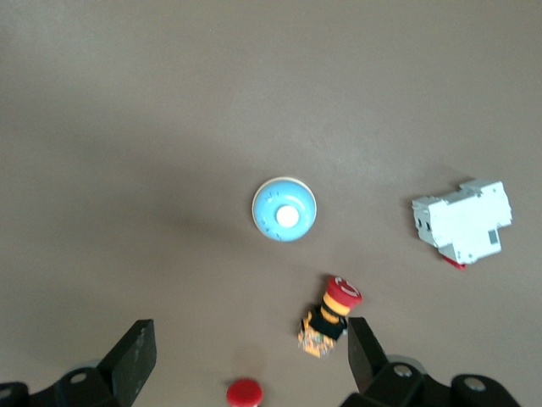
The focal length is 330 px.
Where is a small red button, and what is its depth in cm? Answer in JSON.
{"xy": [244, 393], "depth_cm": 34.4}
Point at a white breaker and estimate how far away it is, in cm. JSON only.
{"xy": [461, 220], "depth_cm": 30.9}
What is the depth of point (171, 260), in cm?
33.9
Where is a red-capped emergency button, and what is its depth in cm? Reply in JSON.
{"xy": [330, 314], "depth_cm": 32.9}
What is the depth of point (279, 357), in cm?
36.1
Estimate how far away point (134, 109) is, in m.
0.315
